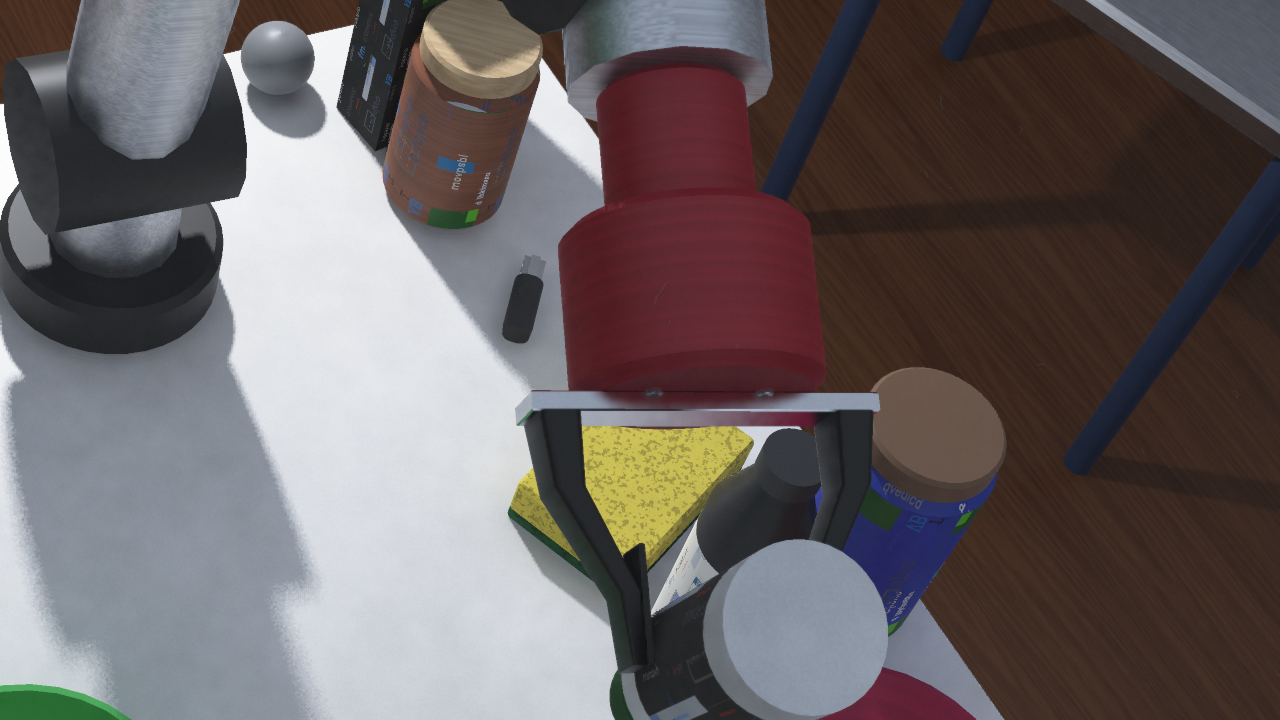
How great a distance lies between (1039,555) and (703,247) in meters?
1.435

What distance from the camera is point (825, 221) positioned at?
2.187m

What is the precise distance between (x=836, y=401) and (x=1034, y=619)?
1351mm

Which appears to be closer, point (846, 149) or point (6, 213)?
point (6, 213)

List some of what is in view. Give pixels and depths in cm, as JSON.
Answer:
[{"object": "jar", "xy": [462, 113], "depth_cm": 110.8}, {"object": "bottle", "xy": [763, 642], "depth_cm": 56.4}]

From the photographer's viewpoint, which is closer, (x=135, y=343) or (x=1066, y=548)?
(x=135, y=343)

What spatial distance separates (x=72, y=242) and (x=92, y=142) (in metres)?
0.085

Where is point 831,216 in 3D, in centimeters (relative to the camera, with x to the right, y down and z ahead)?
(19.0, -14.2, 219.3)

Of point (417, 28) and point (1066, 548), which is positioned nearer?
point (417, 28)

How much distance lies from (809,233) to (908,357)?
1469mm

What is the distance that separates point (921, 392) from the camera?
3.307ft

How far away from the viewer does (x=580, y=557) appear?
627mm

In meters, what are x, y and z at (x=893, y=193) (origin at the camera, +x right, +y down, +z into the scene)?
(0.256, -0.168, 2.236)

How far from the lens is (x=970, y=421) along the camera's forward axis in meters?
1.005

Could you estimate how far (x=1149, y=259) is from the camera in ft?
7.459

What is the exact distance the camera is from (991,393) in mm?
2104

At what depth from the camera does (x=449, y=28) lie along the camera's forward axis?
1.108 m

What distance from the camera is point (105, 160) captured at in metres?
0.986
